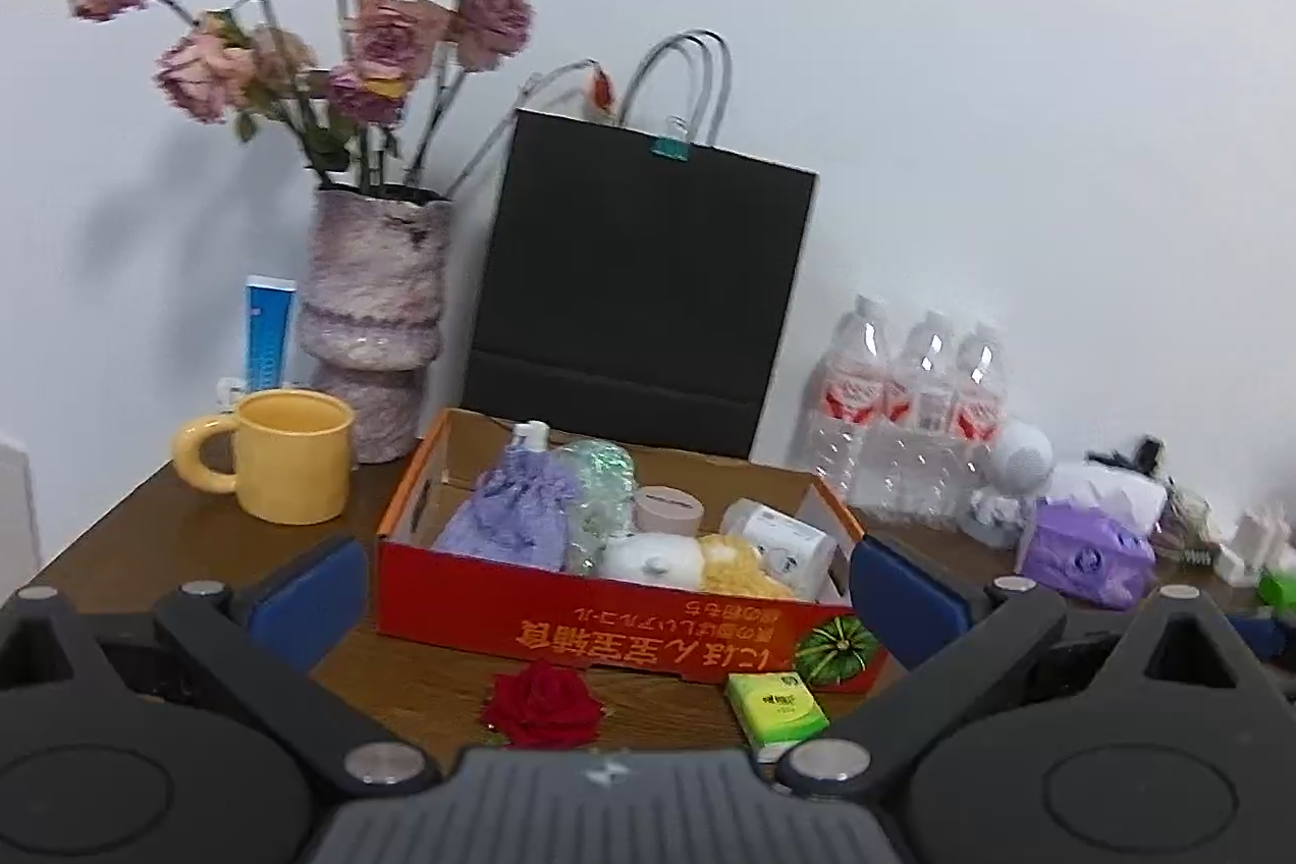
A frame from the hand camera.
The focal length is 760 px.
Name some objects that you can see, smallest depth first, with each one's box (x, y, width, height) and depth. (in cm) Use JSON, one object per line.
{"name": "red flower", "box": [481, 660, 123, 90], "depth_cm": 36.3}
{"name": "green yellow small box", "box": [725, 671, 103, 92], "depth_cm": 39.5}
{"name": "red cardboard box", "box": [377, 409, 508, 283], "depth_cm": 41.7}
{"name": "dried pink rose", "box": [156, 19, 99, 104], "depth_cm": 43.5}
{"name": "dried pink rose", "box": [327, 62, 79, 65], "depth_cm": 48.7}
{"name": "purple cloth pouch", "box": [434, 444, 148, 127], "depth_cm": 49.4}
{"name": "yellow mug", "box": [172, 389, 182, 136], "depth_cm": 51.0}
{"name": "dried pink rose", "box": [249, 24, 66, 71], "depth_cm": 54.8}
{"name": "ceramic vase", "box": [296, 187, 155, 276], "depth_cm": 60.4}
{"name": "black paper bag", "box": [463, 112, 353, 345], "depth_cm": 61.2}
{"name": "purple tissue pack", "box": [1017, 501, 138, 108], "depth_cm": 62.3}
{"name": "blue white tube", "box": [245, 276, 51, 117], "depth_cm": 63.1}
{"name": "clear plastic bottle", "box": [804, 294, 84, 204], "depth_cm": 70.6}
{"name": "clear plastic bottle", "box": [952, 323, 55, 120], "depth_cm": 71.6}

